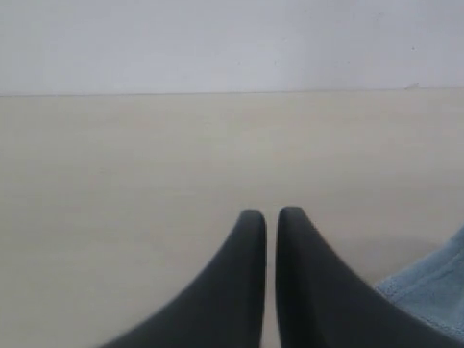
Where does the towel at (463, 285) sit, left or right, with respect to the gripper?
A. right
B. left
A
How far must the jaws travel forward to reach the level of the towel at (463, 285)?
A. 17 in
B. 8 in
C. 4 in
B
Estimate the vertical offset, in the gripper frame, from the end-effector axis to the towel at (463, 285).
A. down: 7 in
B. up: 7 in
A
